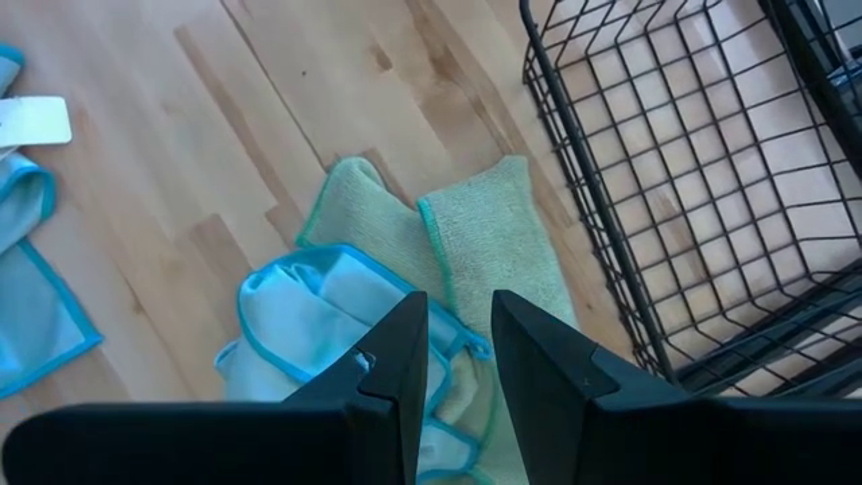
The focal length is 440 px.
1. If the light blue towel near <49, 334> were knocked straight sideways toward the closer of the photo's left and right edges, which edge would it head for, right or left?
Left.
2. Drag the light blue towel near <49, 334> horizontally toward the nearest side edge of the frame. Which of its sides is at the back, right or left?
Right.
